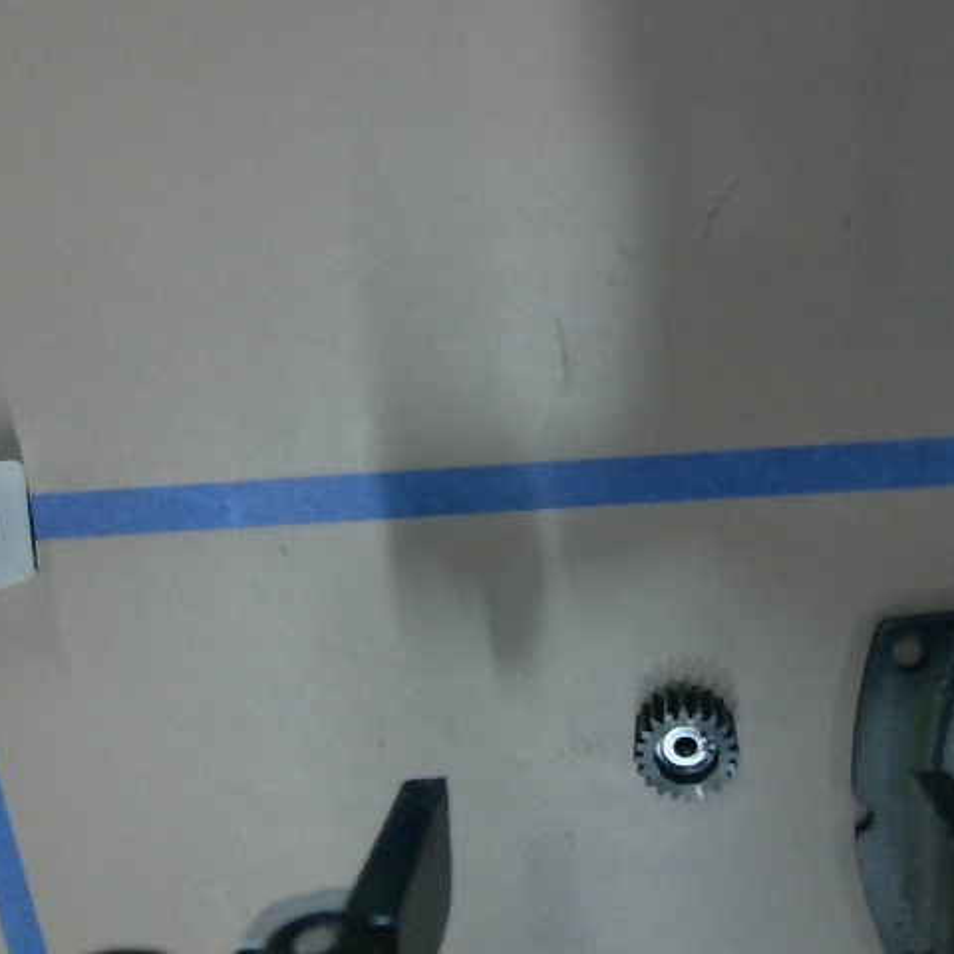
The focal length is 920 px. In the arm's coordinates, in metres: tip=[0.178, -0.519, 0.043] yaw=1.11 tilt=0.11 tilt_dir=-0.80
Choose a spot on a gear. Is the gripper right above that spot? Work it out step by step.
Gear: pixel (686, 736)
Where the gripper would land: (667, 716)
Offset right in the picture: about 0.004 m
Offset up in the picture: about -0.004 m
Picture right, in the arm's axes = (cos(yaw), sin(yaw)) = (cos(1.11), sin(1.11)) = (0.445, 0.896)
Picture up, in the arm's axes = (-sin(yaw), cos(yaw)) = (-0.896, 0.445)
Move = offset right * picture right + offset up * picture up = 0.004 * (0.445, 0.896) + (-0.004) * (-0.896, 0.445) = (0.005, 0.002) m
New position = tip + move = (0.178, -0.519) + (0.005, 0.002) = (0.183, -0.517) m
Distance to move = sqrt(0.005^2 + 0.002^2) = 0.005 m
Lined up (within 0.02 m)? 0.005 < 0.02, so yes
